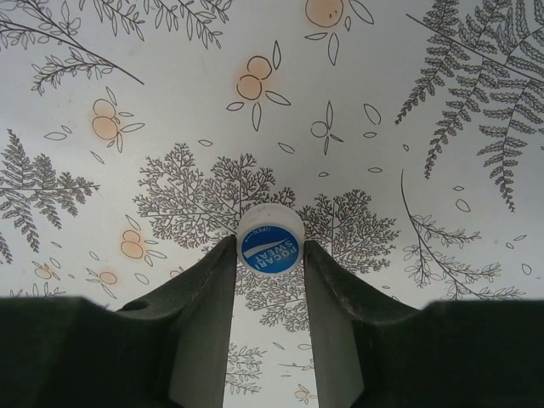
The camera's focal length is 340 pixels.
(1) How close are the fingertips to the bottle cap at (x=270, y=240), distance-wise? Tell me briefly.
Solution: It's 0.5 inches.
